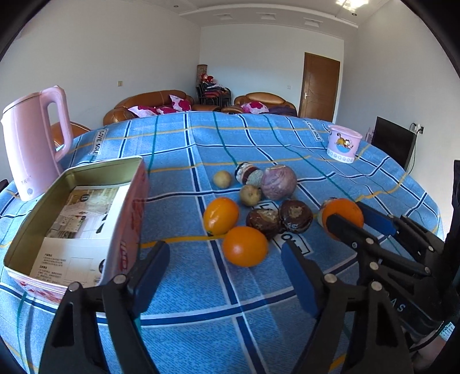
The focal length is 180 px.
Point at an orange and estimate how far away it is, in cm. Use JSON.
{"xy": [245, 246], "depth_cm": 13.6}
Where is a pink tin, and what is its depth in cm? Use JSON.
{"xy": [344, 140], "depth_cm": 35.3}
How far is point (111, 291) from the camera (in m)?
0.055
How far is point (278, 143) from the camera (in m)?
0.420
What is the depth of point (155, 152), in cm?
34.3
